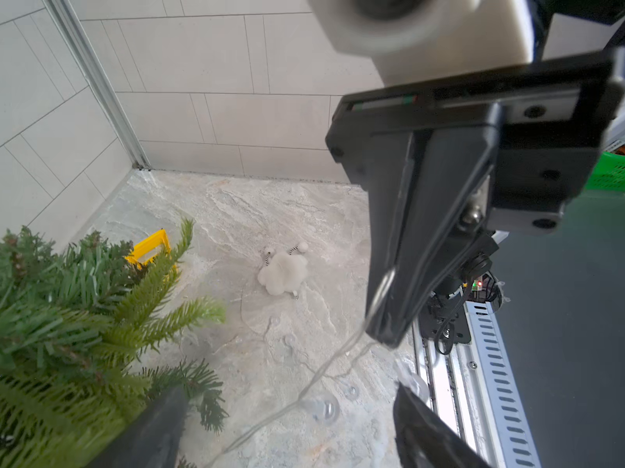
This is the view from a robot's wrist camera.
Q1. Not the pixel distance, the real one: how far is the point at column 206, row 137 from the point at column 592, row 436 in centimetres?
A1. roughly 86.7 cm

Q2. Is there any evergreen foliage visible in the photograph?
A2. Yes, evergreen foliage is visible.

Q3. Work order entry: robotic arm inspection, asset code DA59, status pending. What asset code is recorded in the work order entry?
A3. DA59.

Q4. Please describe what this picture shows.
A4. A black and white robotic arm with a cable in its gripper is positioned above a grey stone-patterned surface, with green evergreen branches on the left and a small fluffy white object near the tiled wall.

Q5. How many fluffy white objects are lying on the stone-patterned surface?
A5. One.

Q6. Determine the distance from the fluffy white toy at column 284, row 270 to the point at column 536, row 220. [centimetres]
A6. roughly 39.3 cm

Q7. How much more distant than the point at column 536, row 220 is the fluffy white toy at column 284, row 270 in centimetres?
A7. roughly 35.2 cm

